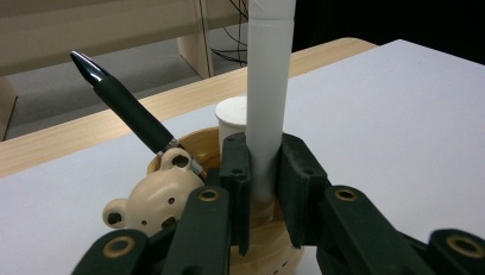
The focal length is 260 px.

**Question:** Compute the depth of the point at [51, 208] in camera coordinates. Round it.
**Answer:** 20 cm

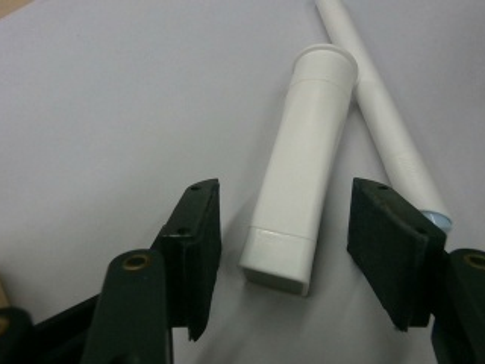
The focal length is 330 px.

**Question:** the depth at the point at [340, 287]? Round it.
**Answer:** 10 cm

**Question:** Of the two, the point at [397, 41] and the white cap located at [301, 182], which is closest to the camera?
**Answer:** the white cap located at [301, 182]

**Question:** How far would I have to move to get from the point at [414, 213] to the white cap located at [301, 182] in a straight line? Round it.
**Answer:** 3 cm

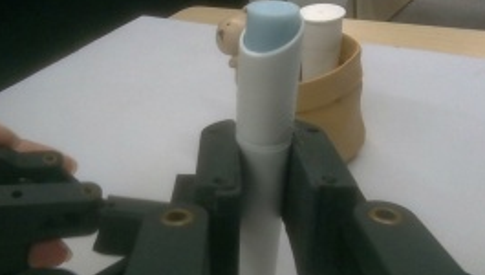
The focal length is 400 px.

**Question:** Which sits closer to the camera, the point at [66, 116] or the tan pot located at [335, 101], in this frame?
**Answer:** the tan pot located at [335, 101]

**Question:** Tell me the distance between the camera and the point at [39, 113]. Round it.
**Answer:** 41 cm

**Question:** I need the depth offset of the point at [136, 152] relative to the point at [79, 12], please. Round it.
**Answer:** -41 cm

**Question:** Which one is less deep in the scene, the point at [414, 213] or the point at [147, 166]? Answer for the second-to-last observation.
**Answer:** the point at [414, 213]

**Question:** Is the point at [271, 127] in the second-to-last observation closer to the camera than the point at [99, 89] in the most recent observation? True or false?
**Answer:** true

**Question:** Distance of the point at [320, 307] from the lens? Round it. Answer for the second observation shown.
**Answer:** 10 cm

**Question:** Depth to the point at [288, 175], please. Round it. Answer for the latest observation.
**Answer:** 9 cm

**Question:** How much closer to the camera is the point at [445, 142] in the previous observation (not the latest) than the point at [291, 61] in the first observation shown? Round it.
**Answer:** 30 cm

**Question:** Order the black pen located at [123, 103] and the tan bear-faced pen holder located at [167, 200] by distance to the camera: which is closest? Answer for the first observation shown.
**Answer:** the tan bear-faced pen holder

